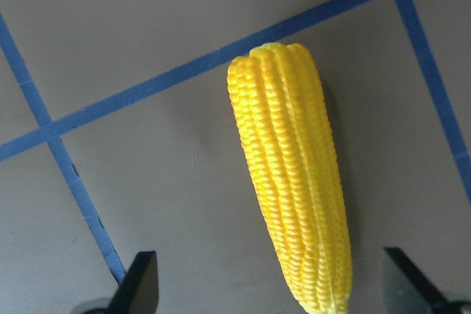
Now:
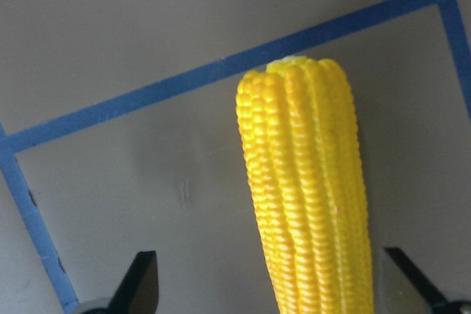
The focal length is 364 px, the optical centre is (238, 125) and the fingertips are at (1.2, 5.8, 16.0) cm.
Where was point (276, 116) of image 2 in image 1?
[255, 89]
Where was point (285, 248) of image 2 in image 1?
[270, 192]
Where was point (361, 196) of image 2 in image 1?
[330, 149]
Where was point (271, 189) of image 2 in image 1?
[257, 147]
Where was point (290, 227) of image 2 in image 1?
[273, 175]
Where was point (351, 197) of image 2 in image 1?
[320, 149]
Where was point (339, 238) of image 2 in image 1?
[311, 182]
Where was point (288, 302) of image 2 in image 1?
[278, 236]
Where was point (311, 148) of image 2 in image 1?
[283, 112]
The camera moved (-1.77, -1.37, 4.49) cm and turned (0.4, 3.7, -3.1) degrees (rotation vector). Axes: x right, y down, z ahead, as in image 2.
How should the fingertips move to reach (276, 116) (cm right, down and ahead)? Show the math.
Match in image 1: (255, 89)
Lens distortion: small
Corrected for the turn = (255, 89) rotated by (-0.4, -3.7, 3.1) degrees = (233, 92)
Shift in x = 233 - 276 = -43 px
Pixels from centre = 233 - 238 = -5 px
Depth = (focal length * move right - pixels from centre * move ahead) / shift = (364 * (-1.77) - (-5) * 4.49) / (-43) = (-644.28 - (-22.45)) / (-43) = -621.83 / (-43) = 14.5 cm
Right of the camera = (x - centre x) * depth / focal length = (276 - 238) * 14.5 / 364 = 1.5 cm
Down from the camera = (y - centre y) * depth / focal length = (116 - 125) * 14.5 / 364 = -0.4 cm
Offset = (right, down, depth) - fingertips = (1.5, -0.4, 14.5) - (1.2, 5.8, 16.0) = (0.3, -6.2, -1.5) cm
If I closed now, would that point be between the fingertips? no
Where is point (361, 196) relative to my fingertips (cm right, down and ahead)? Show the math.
Match in image 1: (330, 149)
Lens distortion: small
Corrected for the turn = (330, 149) rotated by (-0.4, -3.7, 3.1) degrees = (304, 155)
Shift in x = 304 - 361 = -57 px
Pixels from centre = 304 - 238 = 66 px
Depth = (focal length * move right - pixels from centre * move ahead) / shift = (364 * (-1.77) - 66 * 4.49) / (-57) = (-644.28 - 296.34) / (-57) = -940.62 / (-57) = 16.5 cm
Right of the camera = (x - centre x) * depth / focal length = (361 - 238) * 16.5 / 364 = 5.6 cm
Down from the camera = (y - centre y) * depth / focal length = (196 - 125) * 16.5 / 364 = 3.2 cm
Offset = (right, down, depth) - fingertips = (5.6, 3.2, 16.5) - (1.2, 5.8, 16.0) = (4.4, -2.6, 0.5) cm
If I closed now, would that point be between the fingertips? no
